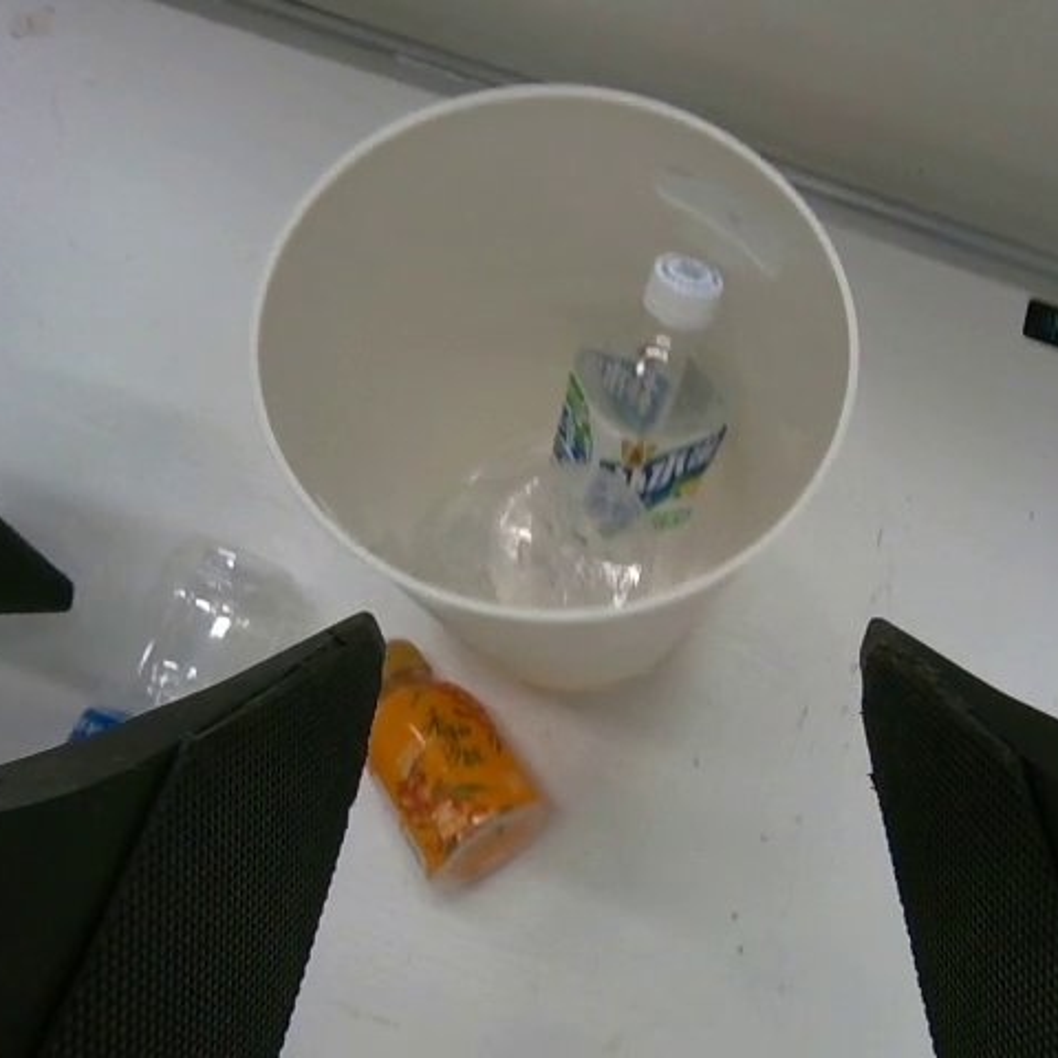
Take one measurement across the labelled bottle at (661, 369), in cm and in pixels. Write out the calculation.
Physical size ~ 9.2 cm
Opposite edges: (618, 472), (706, 265)
Apparent size = sqrt((706 - 618)**2 + (472 - 265)**2) = 225 px
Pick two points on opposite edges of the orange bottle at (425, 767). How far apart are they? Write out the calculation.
Physical size ~ 5.6 cm
Opposite edges: (389, 793), (490, 722)
Apparent size = sqrt((490 - 389)**2 + (793 - 722)**2) = 123 px
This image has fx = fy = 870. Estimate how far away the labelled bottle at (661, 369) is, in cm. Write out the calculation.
Distance = focal length * physical size / apparent size = 870 * 9.2 / 225 = 35.6 cm
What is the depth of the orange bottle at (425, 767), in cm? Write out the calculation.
Distance = focal length * physical size / apparent size = 870 * 5.6 / 123 = 39.6 cm
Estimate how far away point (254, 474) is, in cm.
50.5
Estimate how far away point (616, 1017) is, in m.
0.43
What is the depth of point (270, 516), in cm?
49.8
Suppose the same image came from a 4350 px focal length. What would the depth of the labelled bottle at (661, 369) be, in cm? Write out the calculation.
Distance = focal length * physical size / apparent size = 4350 * 9.2 / 225 = 177.9 cm
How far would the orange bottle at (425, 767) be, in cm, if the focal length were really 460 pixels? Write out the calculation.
Distance = focal length * physical size / apparent size = 460 * 5.6 / 123 = 20.9 cm
